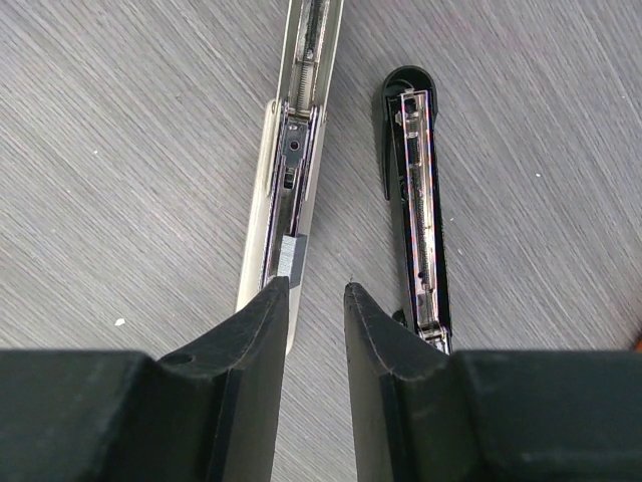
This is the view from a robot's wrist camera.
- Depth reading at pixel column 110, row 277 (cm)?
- Roughly 21.9 cm.
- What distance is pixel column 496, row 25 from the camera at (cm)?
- Roughly 20.8 cm.
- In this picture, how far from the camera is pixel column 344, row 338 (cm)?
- Roughly 24.7 cm.
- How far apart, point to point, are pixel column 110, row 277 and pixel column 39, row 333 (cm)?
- Roughly 5.4 cm.
